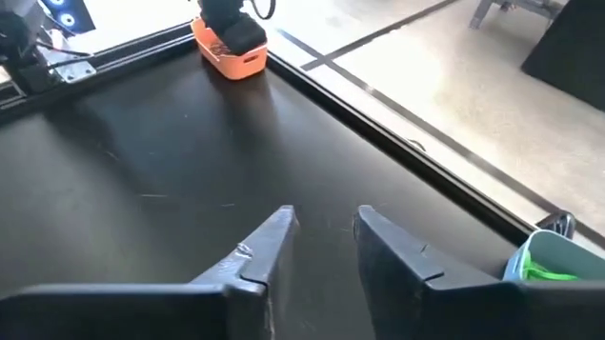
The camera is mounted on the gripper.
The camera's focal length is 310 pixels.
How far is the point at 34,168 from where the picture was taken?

45 cm, roughly.

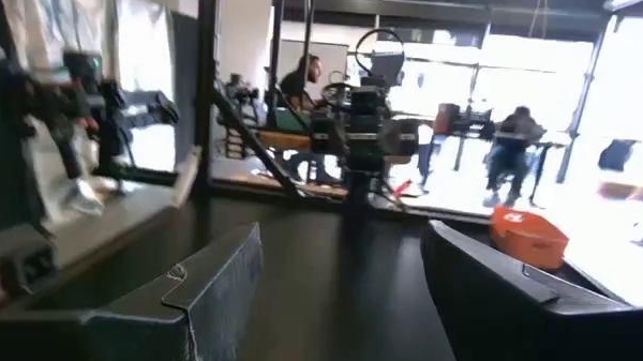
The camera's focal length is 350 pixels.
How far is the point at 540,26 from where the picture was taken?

395 cm, roughly.

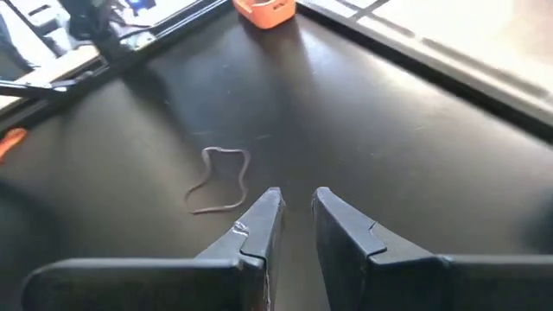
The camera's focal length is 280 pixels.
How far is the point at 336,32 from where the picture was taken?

55 cm, roughly.

